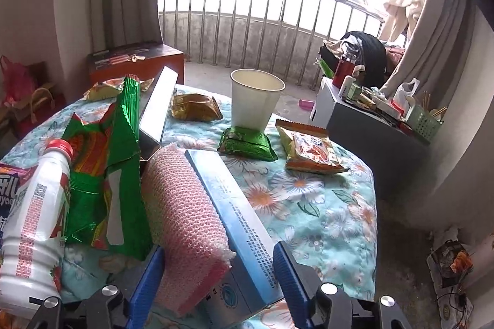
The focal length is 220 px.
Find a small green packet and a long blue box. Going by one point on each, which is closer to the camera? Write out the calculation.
Small green packet: pixel (246, 142), depth ≈ 27.8 cm
Long blue box: pixel (241, 223), depth ≈ 12.9 cm
Depths: 12.9 < 27.8
Closer to the camera: long blue box
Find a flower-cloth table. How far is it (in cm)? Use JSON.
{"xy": [325, 216], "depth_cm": 21.7}
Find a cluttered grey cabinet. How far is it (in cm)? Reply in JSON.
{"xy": [370, 128], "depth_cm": 70.5}
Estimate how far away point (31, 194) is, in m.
0.142
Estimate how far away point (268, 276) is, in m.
0.108
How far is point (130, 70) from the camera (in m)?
0.759
